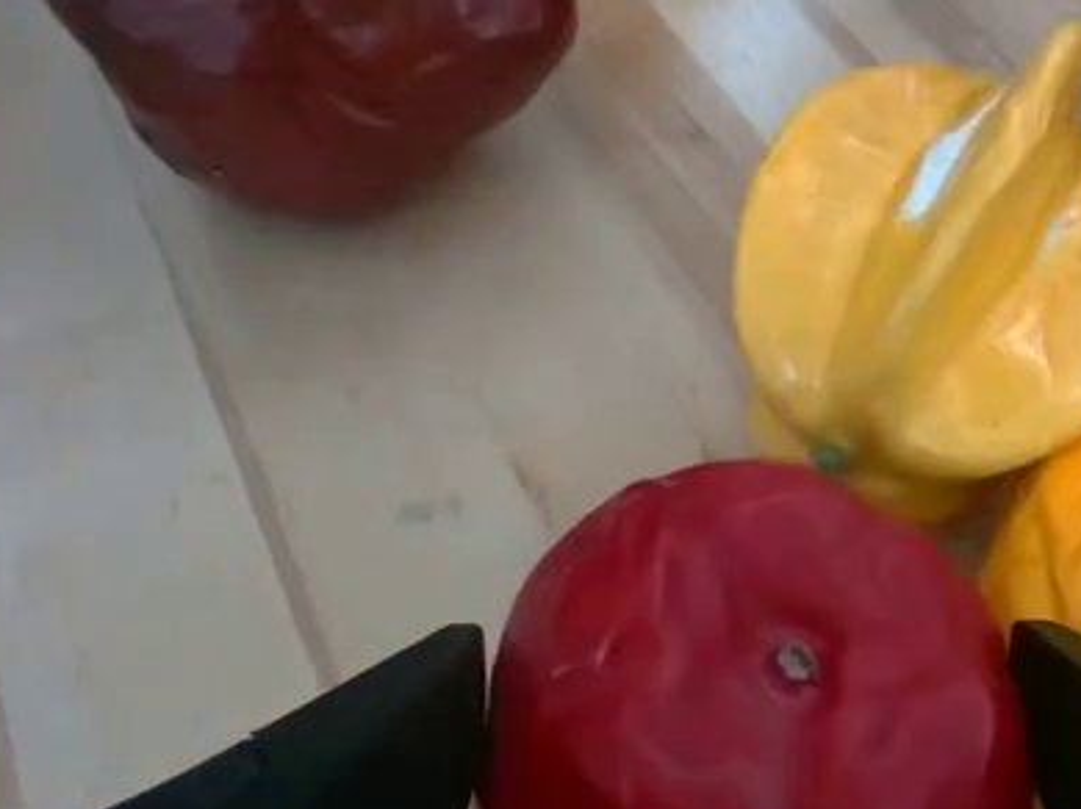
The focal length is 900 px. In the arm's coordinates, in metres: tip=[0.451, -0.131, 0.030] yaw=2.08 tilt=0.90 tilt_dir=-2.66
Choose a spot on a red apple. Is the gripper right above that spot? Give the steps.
Red apple: pixel (760, 691)
Spot straight below the gripper: (759, 664)
Offset right in the image ≈ -0.002 m
Offset up in the image ≈ -0.010 m
Image right, in the arm's axes = (cos(yaw), sin(yaw)) = (cos(2.08), sin(2.08)) = (-0.487, 0.873)
Image up, in the arm's axes = (-sin(yaw), cos(yaw)) = (-0.873, -0.487)
Move = offset right * image right + offset up * image up = -0.002 * (-0.487, 0.873) + (-0.010) * (-0.873, -0.487) = (0.010, 0.003) m
New position = tip + move = (0.451, -0.131) + (0.010, 0.003) = (0.461, -0.128) m
Length of the move = sqrt(0.010^2 + 0.003^2) = 0.010 m
Lined up (within 0.02 m)? 0.010 < 0.02, so yes
